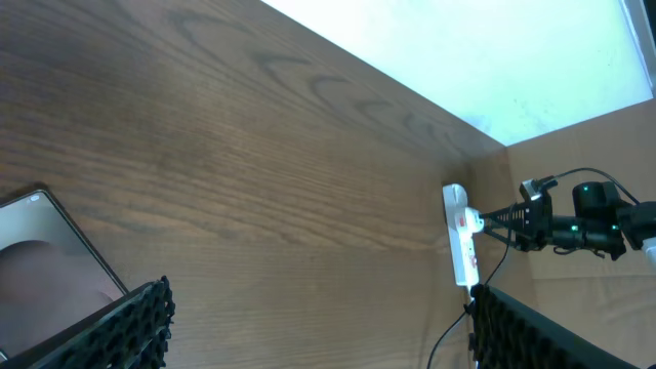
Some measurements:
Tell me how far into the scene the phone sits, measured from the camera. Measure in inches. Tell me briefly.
The range from the camera to the phone is 10.0 in.

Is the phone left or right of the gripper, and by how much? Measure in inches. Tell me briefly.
Laterally, the phone lies away from the gripper tips by 8.2 in left.

